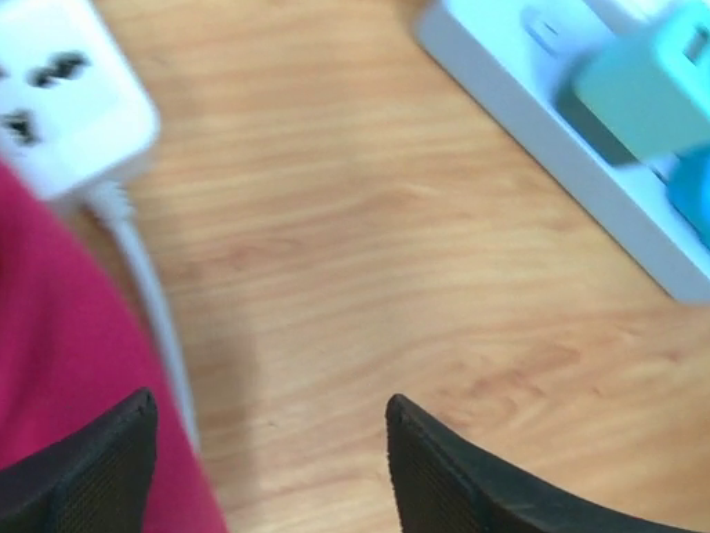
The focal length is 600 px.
Which image half, right or left, should the arm drop a lid in so it shares a side with the plug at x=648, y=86?
A. right
B. left
A
Does a leftward nudge carry the plug away from the centre or toward the centre of the image?
A. toward the centre
B. away from the centre
A
